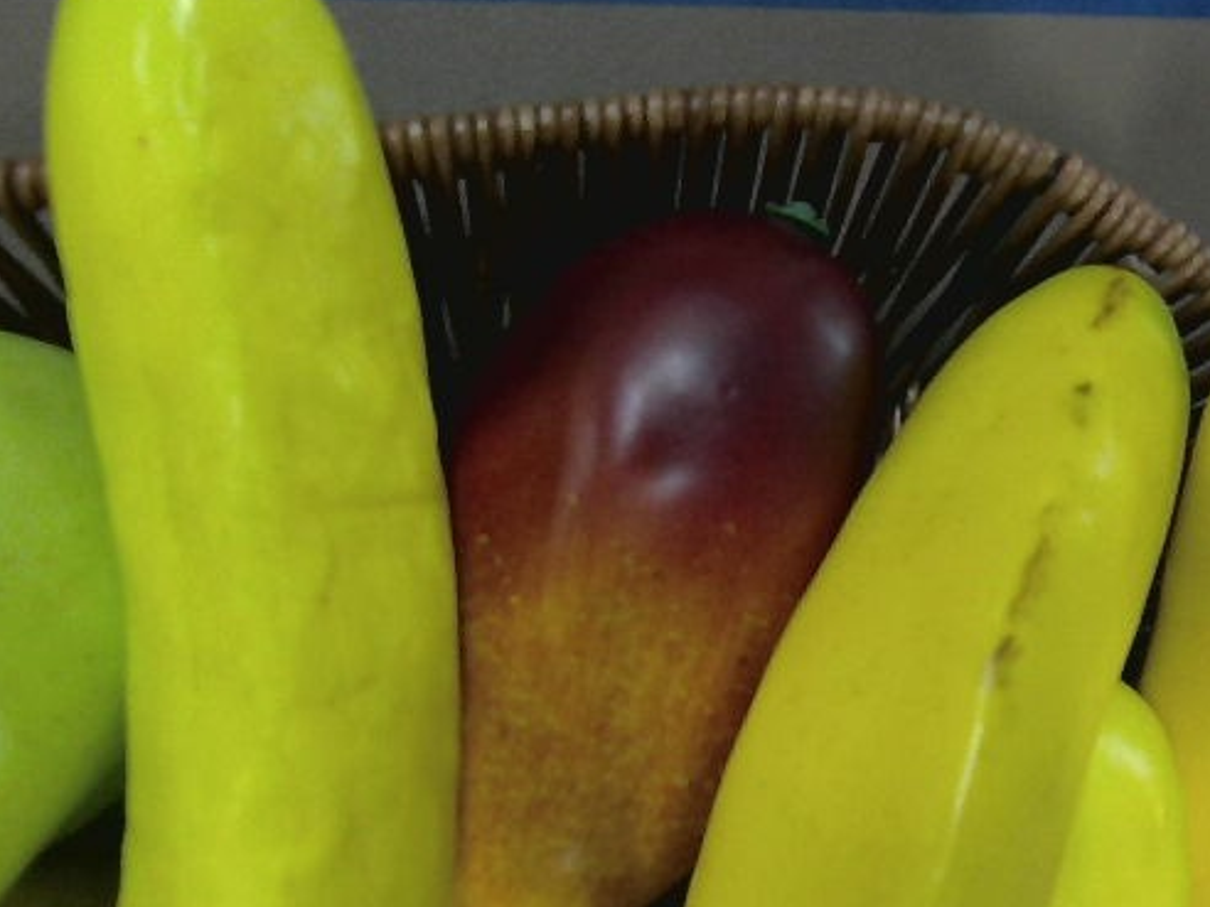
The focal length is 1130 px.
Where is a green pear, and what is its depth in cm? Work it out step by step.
Position in the image: (30, 591)
Edges: (31, 342), (31, 861)
Size in pixels = 861 - 342 = 519 px
Real size ~ 6.9 cm
Depth = focal length * real size / size in pixels = 1130 * 6.9 / 519 = 15.0 cm
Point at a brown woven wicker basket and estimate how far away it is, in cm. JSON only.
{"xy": [955, 210], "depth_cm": 17.8}
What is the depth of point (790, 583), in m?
0.156
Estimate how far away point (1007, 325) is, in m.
0.161
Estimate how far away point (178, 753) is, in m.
0.135
